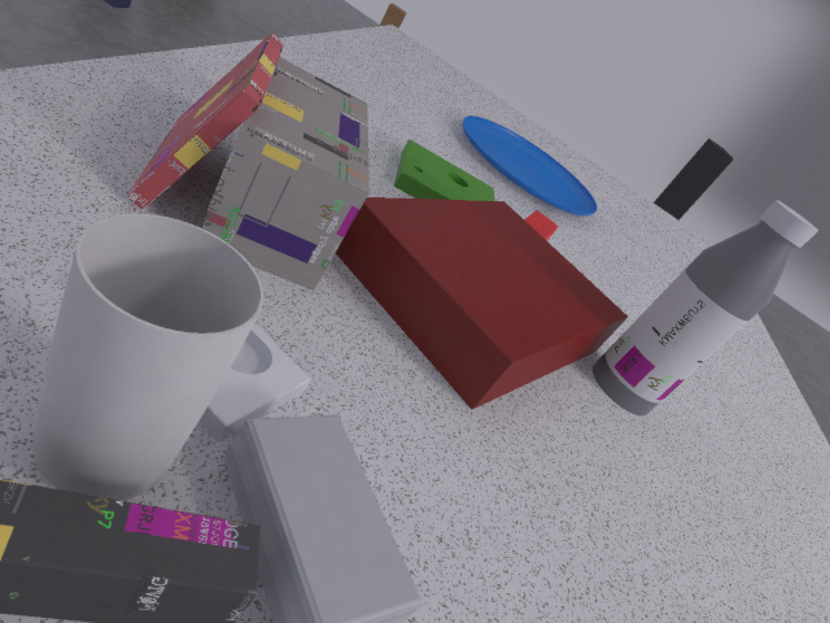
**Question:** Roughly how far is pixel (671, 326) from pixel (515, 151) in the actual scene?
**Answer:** ~471mm.

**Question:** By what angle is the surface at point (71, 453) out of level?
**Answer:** ~86°.

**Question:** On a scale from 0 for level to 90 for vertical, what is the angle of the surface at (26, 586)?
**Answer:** ~90°.

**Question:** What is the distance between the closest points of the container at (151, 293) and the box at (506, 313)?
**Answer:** ~157mm.

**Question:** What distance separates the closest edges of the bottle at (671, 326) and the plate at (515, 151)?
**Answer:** ~269mm.

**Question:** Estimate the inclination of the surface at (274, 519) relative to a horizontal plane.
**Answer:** ~88°.

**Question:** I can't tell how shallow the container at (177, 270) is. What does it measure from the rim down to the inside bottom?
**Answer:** ~77mm.

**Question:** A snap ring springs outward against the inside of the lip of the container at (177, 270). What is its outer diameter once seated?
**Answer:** ~49mm.

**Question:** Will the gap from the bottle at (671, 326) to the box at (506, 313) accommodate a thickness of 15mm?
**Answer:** No.

